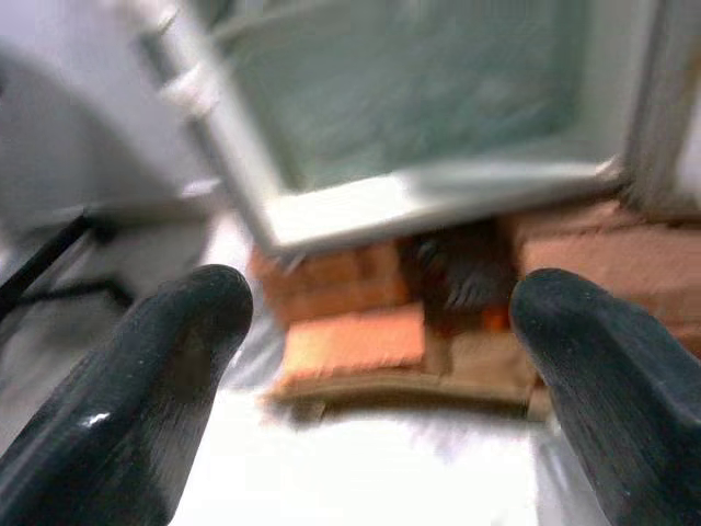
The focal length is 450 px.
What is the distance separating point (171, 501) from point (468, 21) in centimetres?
50.3

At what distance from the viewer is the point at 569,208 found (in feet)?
1.717

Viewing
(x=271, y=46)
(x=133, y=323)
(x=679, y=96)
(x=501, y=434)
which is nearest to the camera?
(x=133, y=323)

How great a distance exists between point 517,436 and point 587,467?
546mm

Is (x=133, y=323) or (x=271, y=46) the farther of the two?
(x=271, y=46)

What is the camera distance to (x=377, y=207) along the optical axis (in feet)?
1.803

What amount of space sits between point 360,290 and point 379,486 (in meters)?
0.257

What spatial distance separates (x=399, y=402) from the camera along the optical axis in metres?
0.636

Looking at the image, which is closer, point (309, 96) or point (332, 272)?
point (309, 96)

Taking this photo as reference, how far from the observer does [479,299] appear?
0.702 metres

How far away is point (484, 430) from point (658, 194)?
34.7 centimetres

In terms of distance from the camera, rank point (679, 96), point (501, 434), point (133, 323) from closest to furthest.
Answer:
1. point (133, 323)
2. point (679, 96)
3. point (501, 434)

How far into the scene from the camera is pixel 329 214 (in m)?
0.567

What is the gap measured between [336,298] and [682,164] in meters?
0.434

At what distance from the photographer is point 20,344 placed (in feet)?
3.058

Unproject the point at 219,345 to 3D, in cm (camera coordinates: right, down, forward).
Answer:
(-2.7, 1.6, 8.8)

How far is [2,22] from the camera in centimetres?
80.8

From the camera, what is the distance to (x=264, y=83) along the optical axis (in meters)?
0.496

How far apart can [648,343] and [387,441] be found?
585 mm

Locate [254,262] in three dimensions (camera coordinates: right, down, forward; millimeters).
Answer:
(-135, -2, 601)

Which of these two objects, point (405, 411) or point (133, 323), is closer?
point (133, 323)

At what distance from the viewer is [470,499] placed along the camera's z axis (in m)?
0.528

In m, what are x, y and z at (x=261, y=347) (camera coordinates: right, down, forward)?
(-0.161, 0.145, 0.767)
